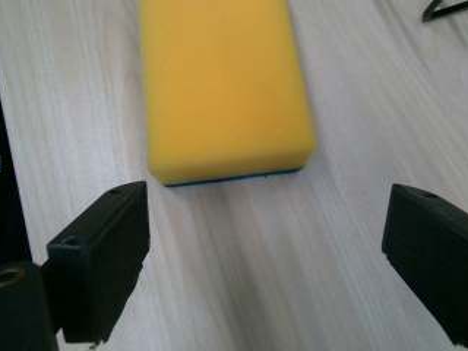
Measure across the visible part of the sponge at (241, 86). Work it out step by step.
Actual span ≈ 6.9 cm
Endpoints: (143, 93), (304, 83)
Span in the image = √((304 − 143)² + (93 − 83)²) = 161 px
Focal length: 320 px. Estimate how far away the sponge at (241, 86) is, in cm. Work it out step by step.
Depth = focal length × actual span ÷ span in the image = 320 × 6.9 ÷ 161 = 13.7 cm
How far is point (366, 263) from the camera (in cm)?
15.0
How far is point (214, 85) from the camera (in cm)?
13.5
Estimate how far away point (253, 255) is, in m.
0.151
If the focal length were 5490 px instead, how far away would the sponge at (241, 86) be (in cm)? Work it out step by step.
Depth = focal length × actual span ÷ span in the image = 5490 × 6.9 ÷ 161 = 235.3 cm
